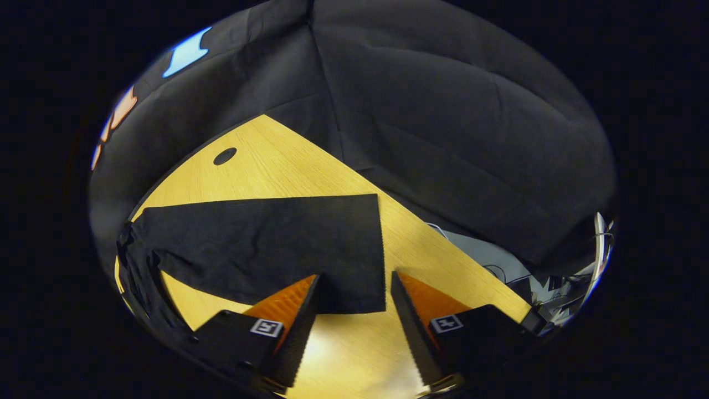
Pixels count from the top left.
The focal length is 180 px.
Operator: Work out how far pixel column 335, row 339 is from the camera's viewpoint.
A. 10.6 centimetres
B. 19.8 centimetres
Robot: A. 10.6 centimetres
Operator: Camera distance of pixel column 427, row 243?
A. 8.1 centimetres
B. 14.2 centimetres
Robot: B. 14.2 centimetres
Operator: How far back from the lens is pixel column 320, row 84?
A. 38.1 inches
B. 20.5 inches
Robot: B. 20.5 inches
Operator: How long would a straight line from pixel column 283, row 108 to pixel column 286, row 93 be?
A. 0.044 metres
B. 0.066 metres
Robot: B. 0.066 metres
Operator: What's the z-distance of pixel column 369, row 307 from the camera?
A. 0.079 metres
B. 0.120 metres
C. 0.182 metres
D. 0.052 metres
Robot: B. 0.120 metres
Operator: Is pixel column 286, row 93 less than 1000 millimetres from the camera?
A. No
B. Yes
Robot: B. Yes
